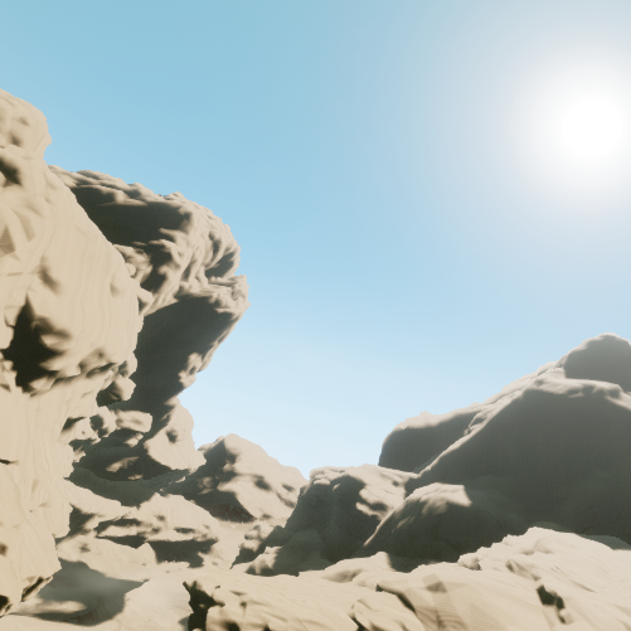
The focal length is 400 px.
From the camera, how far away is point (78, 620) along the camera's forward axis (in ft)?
127

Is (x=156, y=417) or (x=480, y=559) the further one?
(x=156, y=417)

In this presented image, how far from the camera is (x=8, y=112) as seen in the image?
31.2 meters

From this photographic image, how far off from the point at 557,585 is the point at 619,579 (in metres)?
7.69

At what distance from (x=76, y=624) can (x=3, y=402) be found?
102 feet

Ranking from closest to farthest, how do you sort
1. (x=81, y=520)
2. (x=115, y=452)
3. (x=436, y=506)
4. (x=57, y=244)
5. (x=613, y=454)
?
(x=57, y=244), (x=436, y=506), (x=613, y=454), (x=81, y=520), (x=115, y=452)

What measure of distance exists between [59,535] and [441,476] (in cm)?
3973

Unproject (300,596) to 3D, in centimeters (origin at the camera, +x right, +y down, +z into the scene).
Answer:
(-65, 1355, 1931)

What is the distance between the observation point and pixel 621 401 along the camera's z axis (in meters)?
43.4

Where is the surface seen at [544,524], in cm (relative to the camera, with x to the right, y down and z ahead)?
(2120, 1930, 3524)

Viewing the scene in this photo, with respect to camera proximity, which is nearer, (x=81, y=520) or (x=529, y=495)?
(x=529, y=495)

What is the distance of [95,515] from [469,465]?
142 ft

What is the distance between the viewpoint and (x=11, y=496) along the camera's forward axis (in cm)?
1368

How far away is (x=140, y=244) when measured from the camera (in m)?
43.8

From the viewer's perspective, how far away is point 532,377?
74.2 m

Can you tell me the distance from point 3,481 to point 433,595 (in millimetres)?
16353

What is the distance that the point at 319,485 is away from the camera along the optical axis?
195 feet

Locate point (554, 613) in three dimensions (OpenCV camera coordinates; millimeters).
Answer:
(9225, 11483, 14612)

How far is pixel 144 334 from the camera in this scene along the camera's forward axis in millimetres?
51279

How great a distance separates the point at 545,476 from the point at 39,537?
147 ft

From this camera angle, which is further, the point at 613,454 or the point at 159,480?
the point at 159,480

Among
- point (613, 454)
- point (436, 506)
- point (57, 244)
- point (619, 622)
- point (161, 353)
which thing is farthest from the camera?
point (161, 353)

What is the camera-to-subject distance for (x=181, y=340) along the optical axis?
183ft
